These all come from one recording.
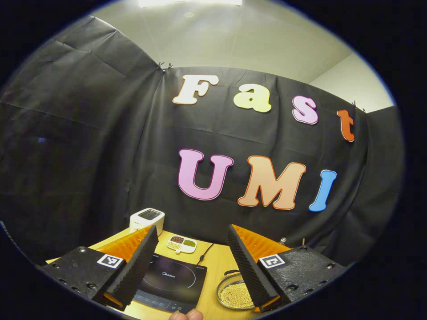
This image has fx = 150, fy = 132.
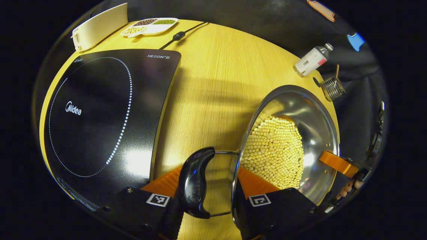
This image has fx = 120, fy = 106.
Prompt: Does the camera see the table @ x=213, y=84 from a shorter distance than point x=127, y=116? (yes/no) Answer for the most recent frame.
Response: no

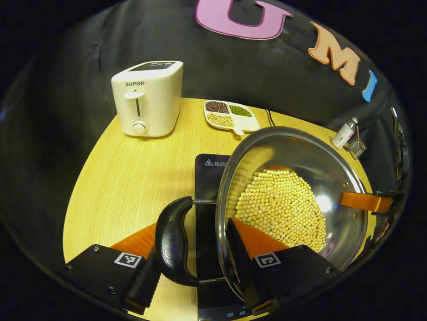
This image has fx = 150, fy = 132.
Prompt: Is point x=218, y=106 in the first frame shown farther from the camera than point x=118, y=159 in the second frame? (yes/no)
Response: yes

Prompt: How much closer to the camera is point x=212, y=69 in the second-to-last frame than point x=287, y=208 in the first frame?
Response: 465 mm

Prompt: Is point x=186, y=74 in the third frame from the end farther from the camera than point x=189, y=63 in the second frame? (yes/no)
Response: yes

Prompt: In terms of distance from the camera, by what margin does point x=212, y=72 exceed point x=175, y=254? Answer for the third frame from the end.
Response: 303 mm

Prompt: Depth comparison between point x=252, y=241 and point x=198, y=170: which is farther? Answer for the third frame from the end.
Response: point x=198, y=170

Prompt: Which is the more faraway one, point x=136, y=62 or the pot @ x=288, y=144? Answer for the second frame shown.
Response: the pot @ x=288, y=144

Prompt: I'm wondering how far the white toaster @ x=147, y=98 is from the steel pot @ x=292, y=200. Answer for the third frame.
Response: 299 mm

